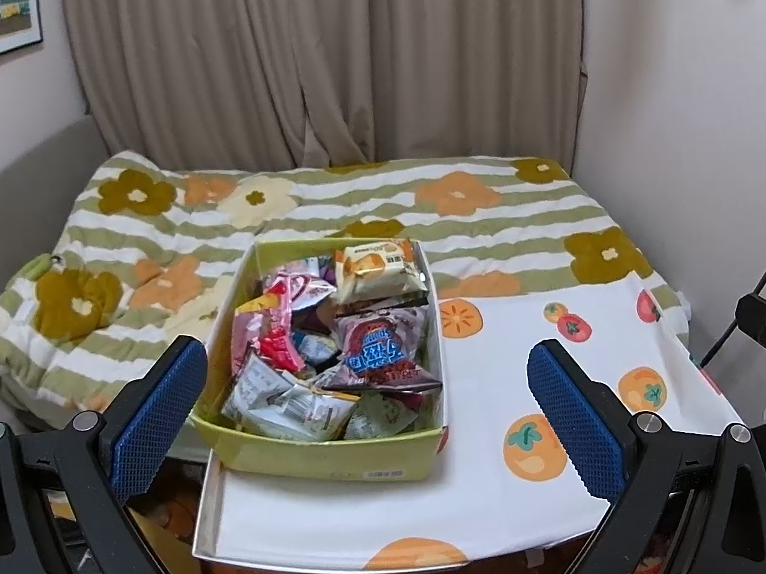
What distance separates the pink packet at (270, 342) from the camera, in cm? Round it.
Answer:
39 centimetres
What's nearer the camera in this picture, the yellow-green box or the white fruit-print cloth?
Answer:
the yellow-green box
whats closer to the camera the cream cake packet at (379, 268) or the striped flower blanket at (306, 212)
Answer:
the cream cake packet
